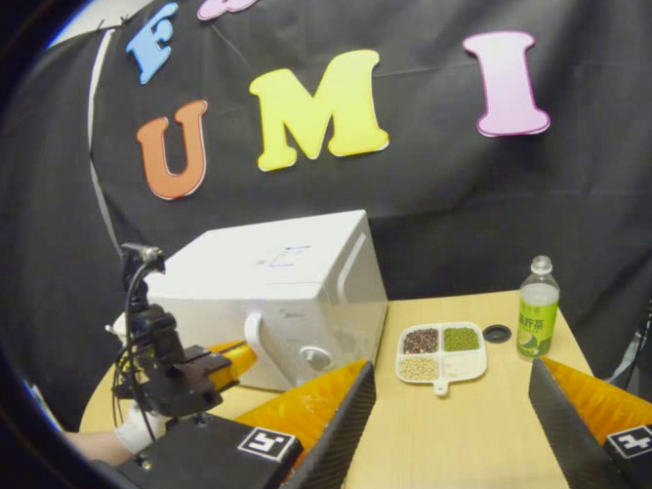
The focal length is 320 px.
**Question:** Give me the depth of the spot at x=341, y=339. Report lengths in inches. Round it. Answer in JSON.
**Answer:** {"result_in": 16}

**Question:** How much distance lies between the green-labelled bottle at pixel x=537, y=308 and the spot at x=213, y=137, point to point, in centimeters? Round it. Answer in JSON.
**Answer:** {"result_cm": 90}

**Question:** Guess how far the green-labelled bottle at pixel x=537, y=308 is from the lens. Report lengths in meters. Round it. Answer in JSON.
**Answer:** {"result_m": 0.34}

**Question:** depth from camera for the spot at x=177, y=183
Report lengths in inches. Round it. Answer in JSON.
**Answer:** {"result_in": 36}

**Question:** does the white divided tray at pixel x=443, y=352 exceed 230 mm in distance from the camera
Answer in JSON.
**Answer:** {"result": true}

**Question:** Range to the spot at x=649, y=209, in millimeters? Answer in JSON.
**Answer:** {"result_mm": 430}

